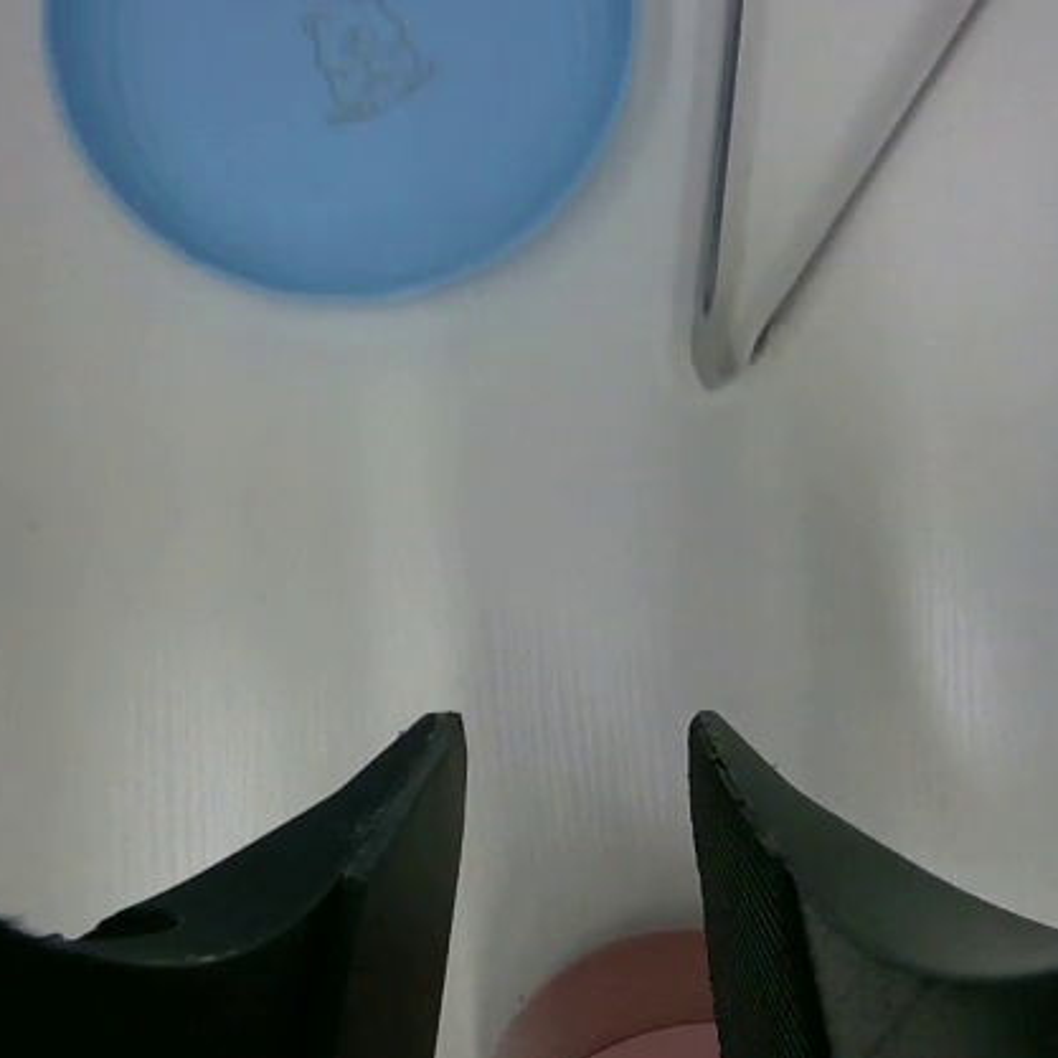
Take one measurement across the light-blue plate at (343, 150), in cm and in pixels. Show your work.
Physical size ≈ 17.7 cm
Edge pixels: (82, 149), (605, 149)
Apparent size = 605 − 82 = 523 px
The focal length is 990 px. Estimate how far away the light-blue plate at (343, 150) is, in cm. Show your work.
Distance = focal length × physical size / apparent size = 990 × 17.7 / 523 = 33.5 cm
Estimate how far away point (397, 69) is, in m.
0.349
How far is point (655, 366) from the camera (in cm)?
35.2
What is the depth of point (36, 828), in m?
0.351
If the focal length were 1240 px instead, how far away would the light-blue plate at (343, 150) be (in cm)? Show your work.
Distance = focal length × physical size / apparent size = 1240 × 17.7 / 523 = 42.0 cm
